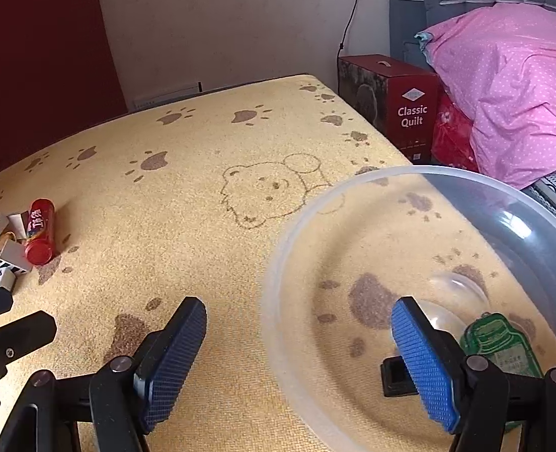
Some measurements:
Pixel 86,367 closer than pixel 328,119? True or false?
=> True
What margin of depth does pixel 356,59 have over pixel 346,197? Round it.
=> The additional distance from the camera to pixel 356,59, beyond pixel 346,197, is 116 centimetres.
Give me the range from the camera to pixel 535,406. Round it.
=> In camera coordinates, pixel 535,406 has a depth of 5 centimetres.
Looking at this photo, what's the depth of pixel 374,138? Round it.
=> The image puts pixel 374,138 at a depth of 33 centimetres.
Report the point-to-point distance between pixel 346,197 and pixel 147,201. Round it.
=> distance from pixel 346,197 to pixel 147,201 is roughly 20 centimetres
